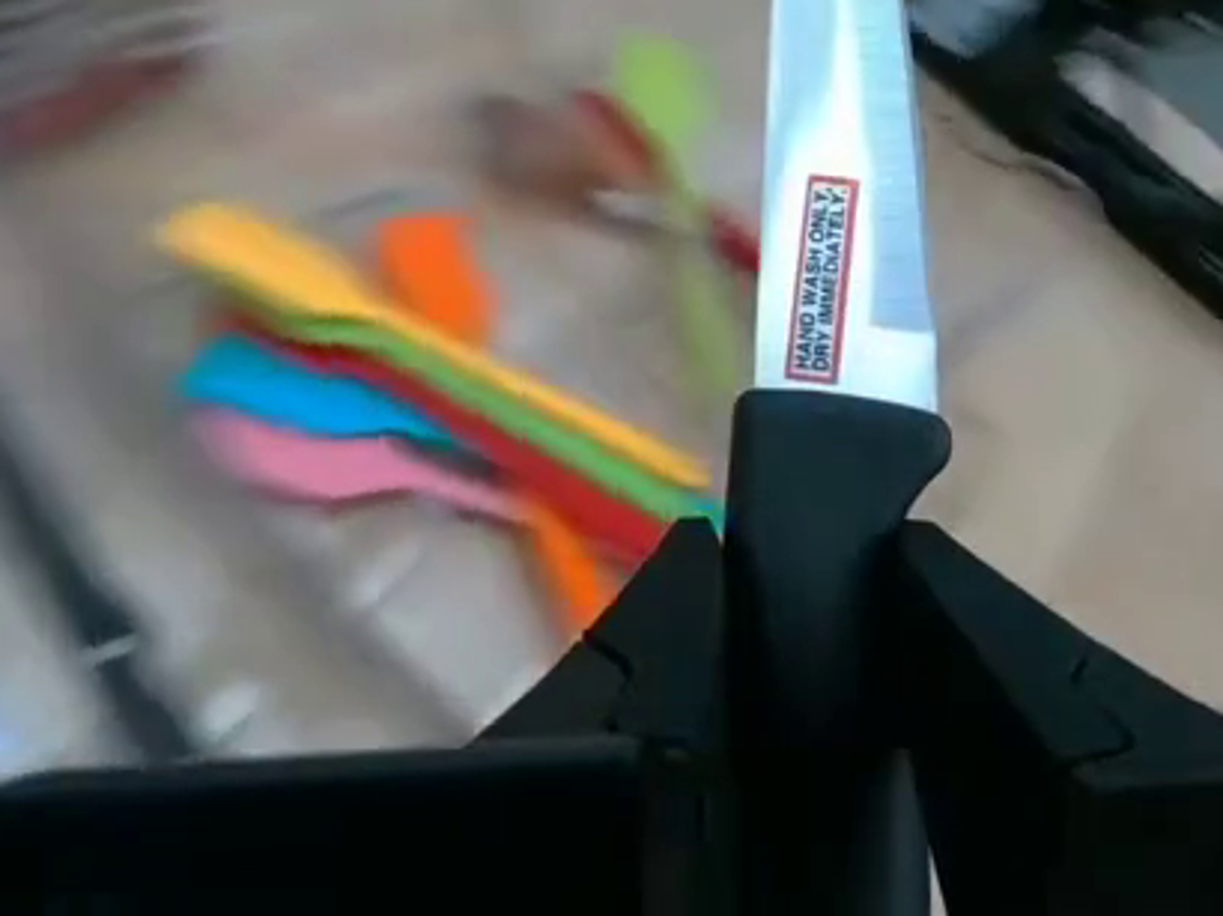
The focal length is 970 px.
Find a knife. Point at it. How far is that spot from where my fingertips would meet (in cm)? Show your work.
Where the fingertips would meet: at (809, 558), depth ≈ 11.0 cm
Knife: at (842, 440), depth ≈ 9.3 cm
Forward = object depth − fingertip depth = 9.3 − 11.0 = -1.7 cm
Right of the fingertips ≈ 0.2 cm
Down from the fingertips ≈ -1.4 cm
Straight-line distance = √(forward² + right² + down²) = √((-1.7)² + 0.2² + (-1.4)²) = 2.2 cm
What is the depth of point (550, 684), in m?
0.069
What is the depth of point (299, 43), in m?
0.429
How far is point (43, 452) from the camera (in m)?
0.297
